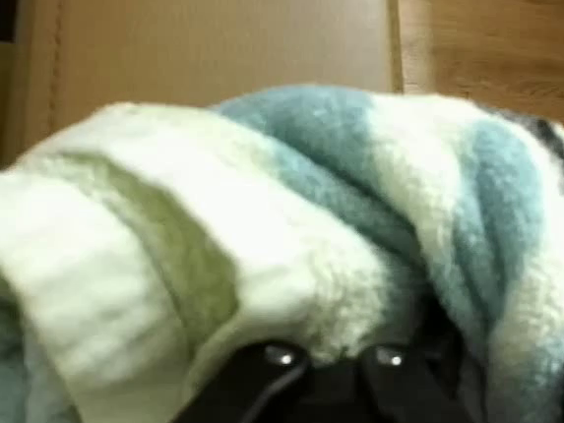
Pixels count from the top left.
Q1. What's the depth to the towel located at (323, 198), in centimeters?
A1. 14.7 cm

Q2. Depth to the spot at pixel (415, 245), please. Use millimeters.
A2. 146 mm

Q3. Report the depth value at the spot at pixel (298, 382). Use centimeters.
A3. 12.1 cm

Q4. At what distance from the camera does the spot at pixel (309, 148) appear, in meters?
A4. 0.152 m

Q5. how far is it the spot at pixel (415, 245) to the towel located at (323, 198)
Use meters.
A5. 0.021 m

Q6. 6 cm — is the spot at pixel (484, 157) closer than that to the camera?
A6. no

